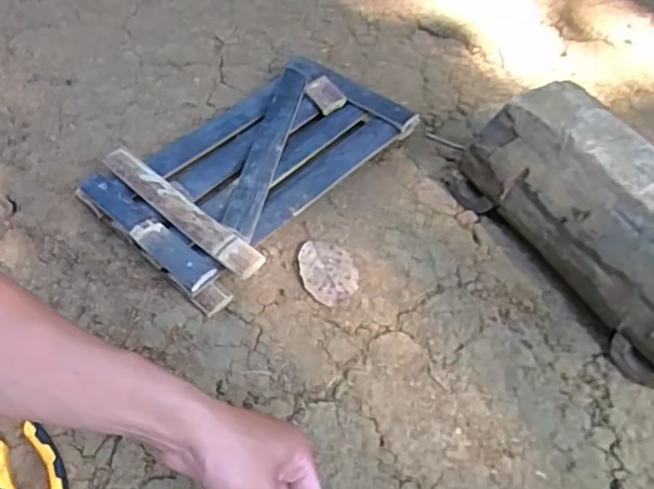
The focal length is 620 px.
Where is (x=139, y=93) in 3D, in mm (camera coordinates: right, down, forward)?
(-250, -202, 797)

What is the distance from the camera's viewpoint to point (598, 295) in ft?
1.973

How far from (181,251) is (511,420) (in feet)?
1.089

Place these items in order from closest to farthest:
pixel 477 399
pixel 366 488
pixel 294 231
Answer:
1. pixel 366 488
2. pixel 477 399
3. pixel 294 231

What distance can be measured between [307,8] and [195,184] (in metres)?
0.430

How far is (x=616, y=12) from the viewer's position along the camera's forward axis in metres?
0.982

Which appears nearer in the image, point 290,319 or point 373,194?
point 290,319

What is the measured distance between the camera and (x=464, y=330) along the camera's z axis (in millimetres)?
613

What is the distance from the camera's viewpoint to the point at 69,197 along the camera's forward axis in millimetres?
679

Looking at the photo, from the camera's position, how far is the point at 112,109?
30.47 inches

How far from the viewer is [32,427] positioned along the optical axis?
47.0 cm

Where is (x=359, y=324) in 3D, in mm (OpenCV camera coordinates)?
(28, 77, 610)

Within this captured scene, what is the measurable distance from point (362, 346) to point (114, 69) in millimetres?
525

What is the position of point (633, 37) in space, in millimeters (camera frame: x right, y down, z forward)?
(415, -287, 949)

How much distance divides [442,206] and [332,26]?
37.2cm

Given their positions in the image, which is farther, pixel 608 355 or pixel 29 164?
pixel 29 164

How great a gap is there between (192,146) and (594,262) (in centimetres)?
42.2

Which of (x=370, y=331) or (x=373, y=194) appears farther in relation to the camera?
(x=373, y=194)

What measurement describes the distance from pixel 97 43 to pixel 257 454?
0.707m

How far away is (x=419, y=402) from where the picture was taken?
1.851 ft

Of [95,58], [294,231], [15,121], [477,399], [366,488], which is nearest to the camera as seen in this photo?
[366,488]

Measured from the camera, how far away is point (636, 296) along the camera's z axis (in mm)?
576

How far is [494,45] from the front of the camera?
0.913m
